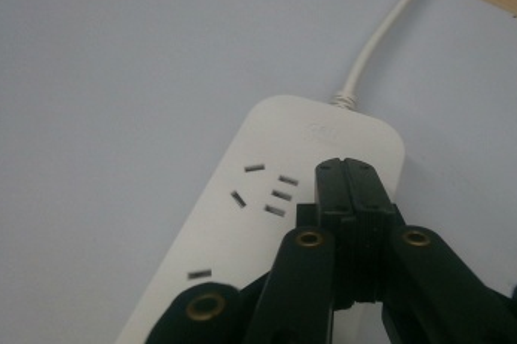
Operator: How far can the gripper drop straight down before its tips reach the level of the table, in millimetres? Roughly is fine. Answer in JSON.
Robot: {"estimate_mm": 39}
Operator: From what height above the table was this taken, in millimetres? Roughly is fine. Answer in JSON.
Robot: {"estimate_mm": 140}
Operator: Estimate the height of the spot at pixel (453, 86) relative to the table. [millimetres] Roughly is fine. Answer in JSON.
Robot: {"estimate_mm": 0}
